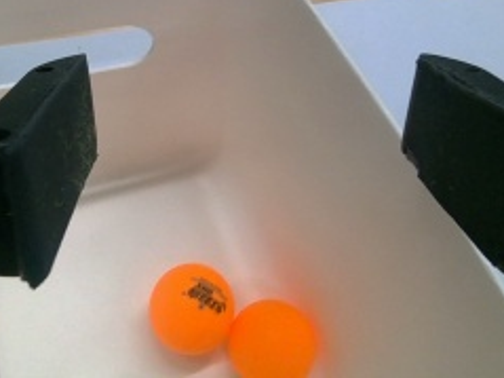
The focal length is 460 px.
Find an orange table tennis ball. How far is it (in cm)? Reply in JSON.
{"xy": [192, 298], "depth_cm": 22.0}
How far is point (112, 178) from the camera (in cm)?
26.7
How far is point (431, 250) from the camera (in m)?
0.13
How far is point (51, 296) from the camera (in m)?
0.23
